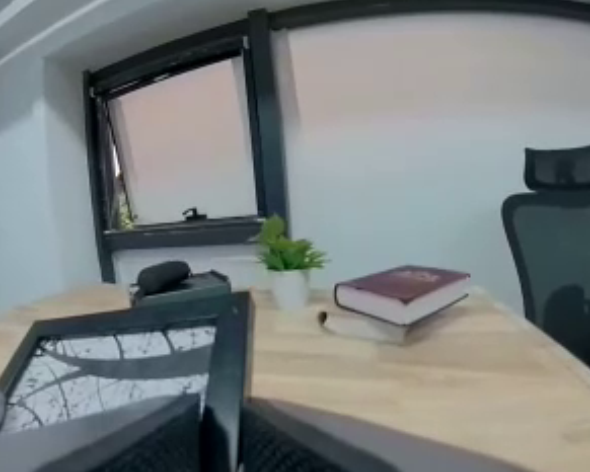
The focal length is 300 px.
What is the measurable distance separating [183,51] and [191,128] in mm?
345

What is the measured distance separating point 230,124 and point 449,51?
0.947 m

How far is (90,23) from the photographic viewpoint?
92.5cm

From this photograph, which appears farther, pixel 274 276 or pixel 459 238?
pixel 459 238

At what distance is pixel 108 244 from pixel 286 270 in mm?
1101

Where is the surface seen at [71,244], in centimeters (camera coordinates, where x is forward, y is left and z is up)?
(114.0, 98.7, -2.7)

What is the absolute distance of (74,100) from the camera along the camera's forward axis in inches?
45.53

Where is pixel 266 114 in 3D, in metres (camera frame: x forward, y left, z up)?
(1.125, 0.098, 0.463)

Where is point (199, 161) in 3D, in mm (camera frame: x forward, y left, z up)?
(1343, 430, 351)

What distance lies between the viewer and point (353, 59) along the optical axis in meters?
1.146

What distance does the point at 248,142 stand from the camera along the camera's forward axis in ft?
4.233

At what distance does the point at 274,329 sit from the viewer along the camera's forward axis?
0.588 meters

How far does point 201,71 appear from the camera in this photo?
4.128 feet

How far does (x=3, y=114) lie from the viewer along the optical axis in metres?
1.035

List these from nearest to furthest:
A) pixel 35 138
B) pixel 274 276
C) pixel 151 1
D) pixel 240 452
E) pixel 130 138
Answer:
pixel 240 452 → pixel 274 276 → pixel 151 1 → pixel 35 138 → pixel 130 138

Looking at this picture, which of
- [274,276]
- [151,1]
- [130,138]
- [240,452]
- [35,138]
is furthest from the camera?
[130,138]

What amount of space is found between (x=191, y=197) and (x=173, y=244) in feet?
0.811

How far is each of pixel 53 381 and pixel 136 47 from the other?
4.952ft

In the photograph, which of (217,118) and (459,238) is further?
(217,118)

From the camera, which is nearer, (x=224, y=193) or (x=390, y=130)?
(x=390, y=130)

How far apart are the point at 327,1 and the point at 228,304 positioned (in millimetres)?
1364

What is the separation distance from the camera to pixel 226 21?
1.119m

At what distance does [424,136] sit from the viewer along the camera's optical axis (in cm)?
114.2
